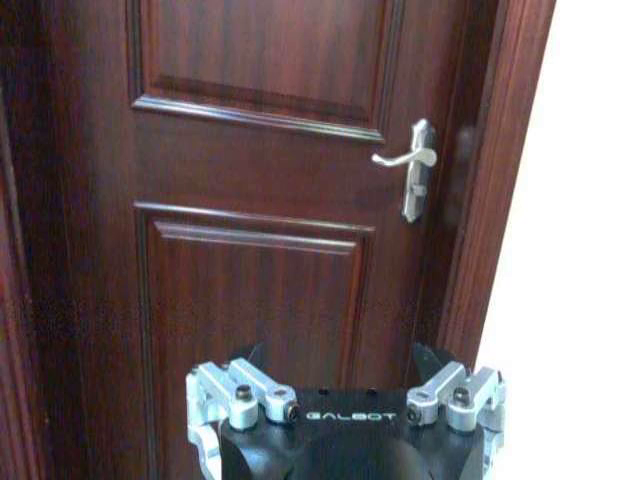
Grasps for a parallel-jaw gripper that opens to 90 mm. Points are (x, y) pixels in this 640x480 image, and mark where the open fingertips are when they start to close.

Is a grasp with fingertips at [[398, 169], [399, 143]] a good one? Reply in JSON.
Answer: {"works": true}

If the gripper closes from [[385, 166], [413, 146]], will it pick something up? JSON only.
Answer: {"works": false, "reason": "finger_hits_object"}

